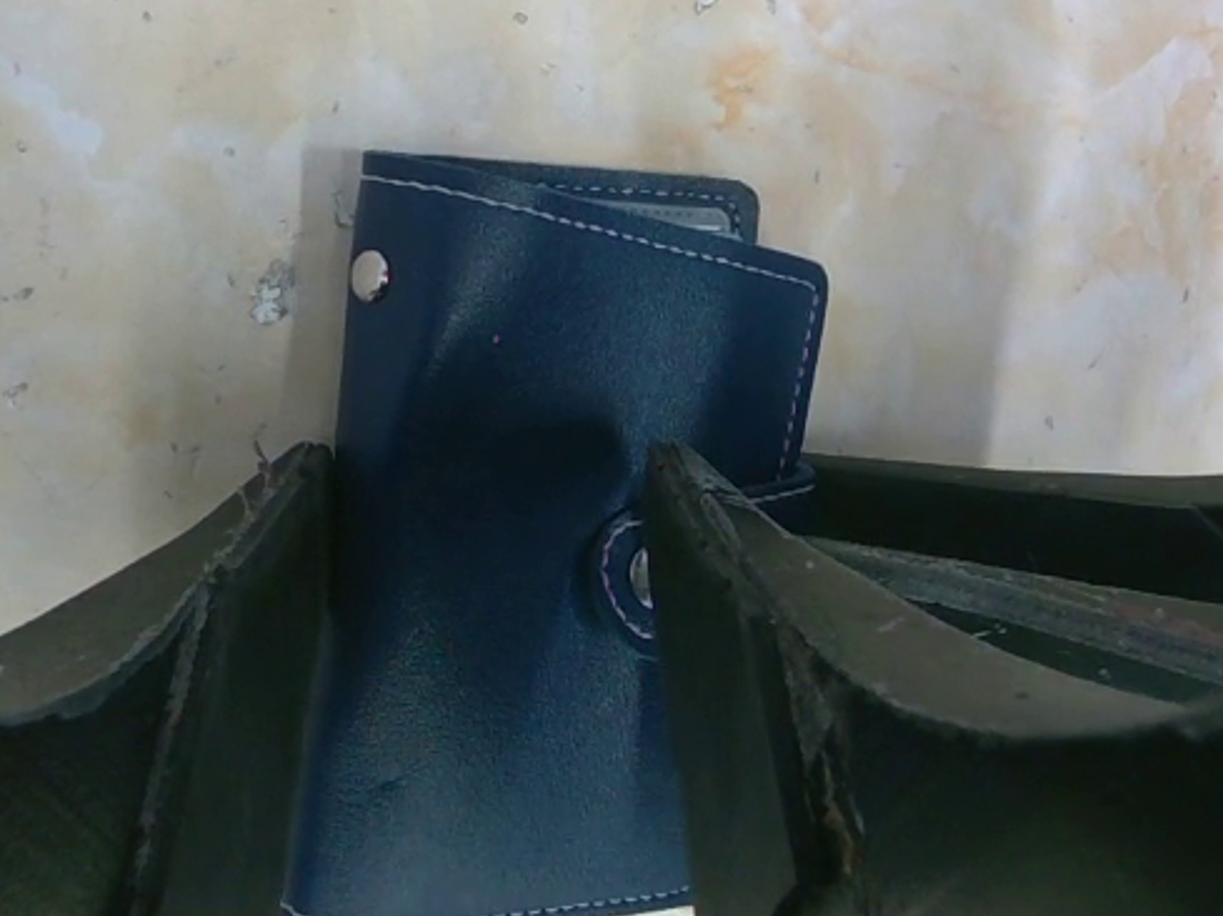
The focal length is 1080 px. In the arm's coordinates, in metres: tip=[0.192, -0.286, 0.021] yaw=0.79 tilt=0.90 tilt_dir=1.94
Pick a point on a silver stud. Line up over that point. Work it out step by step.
Silver stud: at (373, 271)
Where the gripper would land: (482, 468)
Gap right in the image ≈ -0.016 m
Gap up in the image ≈ 0.028 m
Image right, in the arm's axes = (cos(yaw), sin(yaw)) = (cos(0.79), sin(0.79)) = (0.704, 0.710)
Image up, in the arm's axes = (-sin(yaw), cos(yaw)) = (-0.710, 0.704)
Move = gap right × image right + gap up × image up = -0.016 × (0.704, 0.710) + 0.028 × (-0.710, 0.704) = (-0.031, 0.008) m
New position = tip + move = (0.192, -0.286) + (-0.031, 0.008) = (0.161, -0.278) m
Length of the move = √((-0.031)² + 0.008²) = 0.032 m
Already lined up (within 0.02 m)? 0.032 ≥ 0.02, so no
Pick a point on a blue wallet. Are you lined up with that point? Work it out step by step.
Blue wallet: at (578, 321)
Where the gripper would land: (482, 468)
Gap right in the image ≈ 0.011 m
Gap up in the image ≈ 0.020 m
Image right, in the arm's axes = (cos(yaw), sin(yaw)) = (cos(0.79), sin(0.79)) = (0.704, 0.710)
Image up, in the arm's axes = (-sin(yaw), cos(yaw)) = (-0.710, 0.704)
Move = gap right × image right + gap up × image up = 0.011 × (0.704, 0.710) + 0.020 × (-0.710, 0.704) = (-0.006, 0.022) m
New position = tip + move = (0.192, -0.286) + (-0.006, 0.022) = (0.186, -0.264) m
Length of the move = √((-0.006)² + 0.022²) = 0.023 m
Lined up (within 0.02 m)? 0.023 ≥ 0.02, so no
